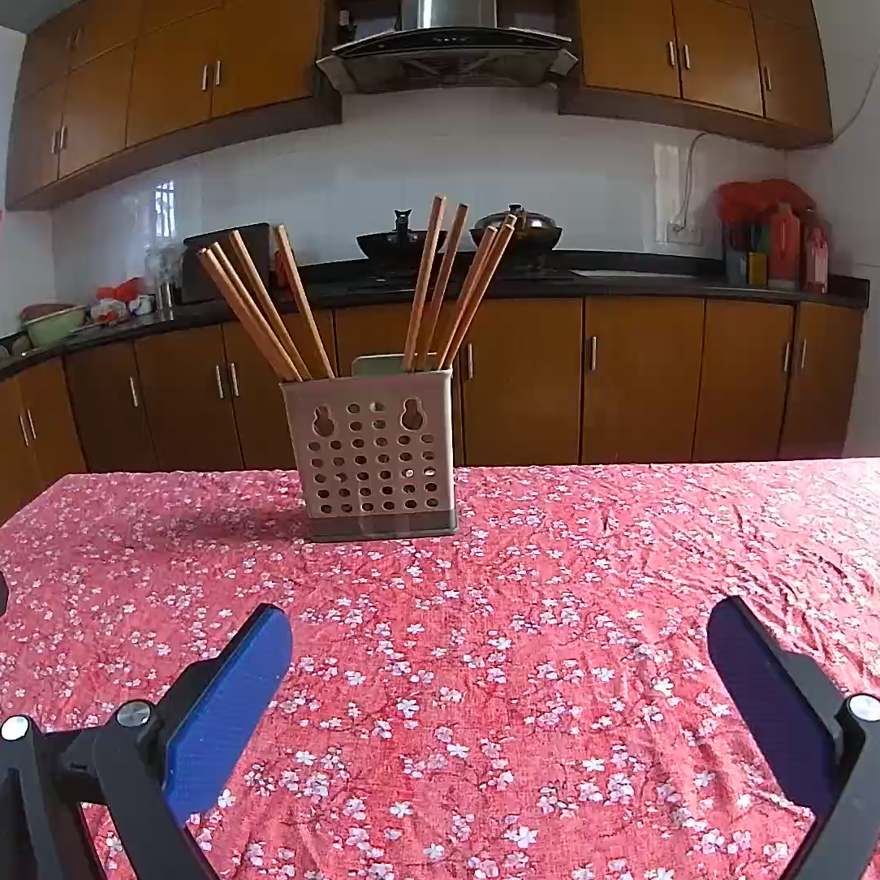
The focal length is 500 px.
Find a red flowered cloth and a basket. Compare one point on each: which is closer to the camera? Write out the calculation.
Red flowered cloth: at (503, 770), depth ≈ 21.6 cm
Basket: at (373, 433), depth ≈ 38.0 cm
Comparison: 21.6 < 38.0
Closer: red flowered cloth
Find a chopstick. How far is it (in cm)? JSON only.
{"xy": [445, 276], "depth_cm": 32.2}
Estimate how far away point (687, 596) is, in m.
0.338
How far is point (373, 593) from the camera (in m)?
0.348
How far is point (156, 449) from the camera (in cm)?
151.1
